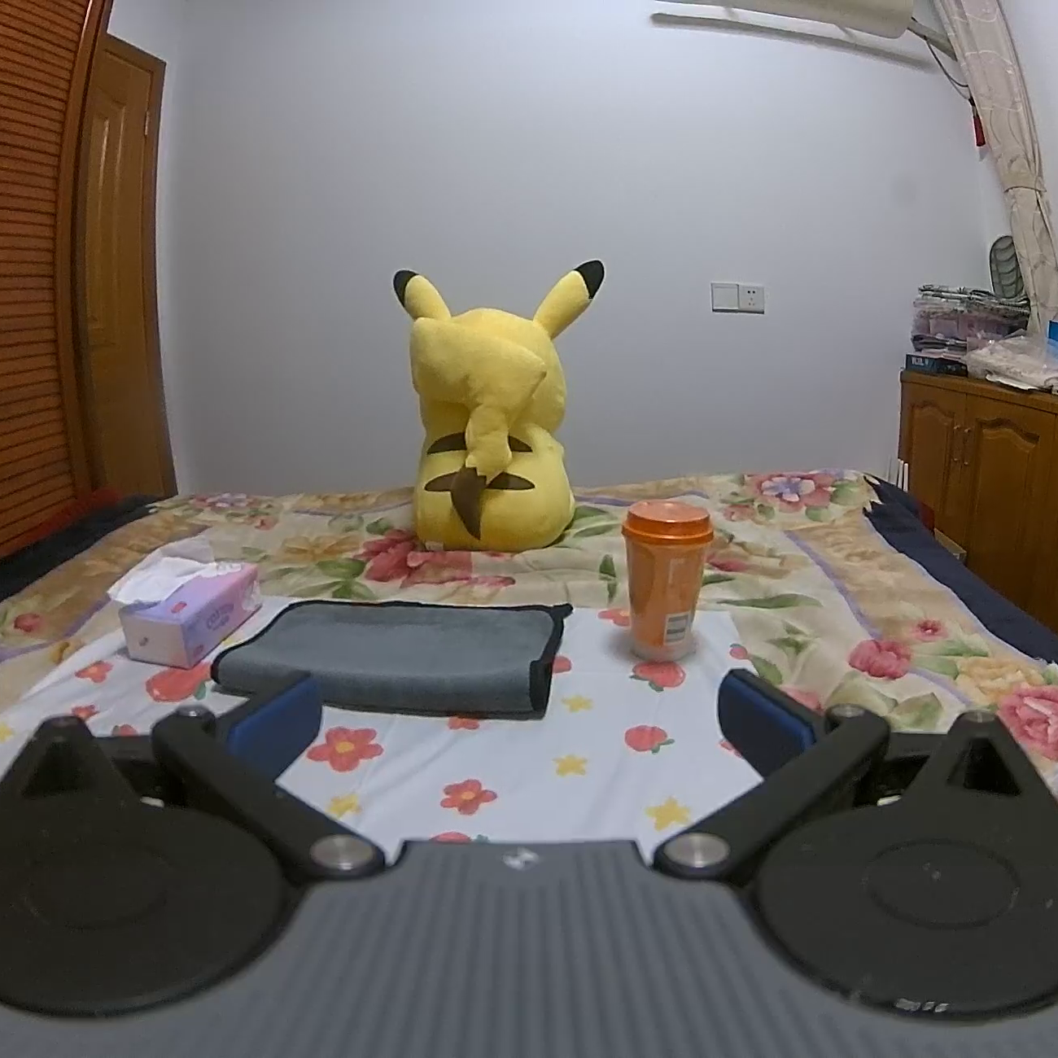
Operator: If a push sent the orange cup at x=666, y=534 sliding toward the yellow plush toy at x=486, y=369, which direction would it head from the camera's viewpoint, left or right?
Robot: left
Operator: With x increasing to the right across the image, is the x-coordinate of the yellow plush toy at x=486, y=369 greater than that of the orange cup at x=666, y=534?
Robot: no
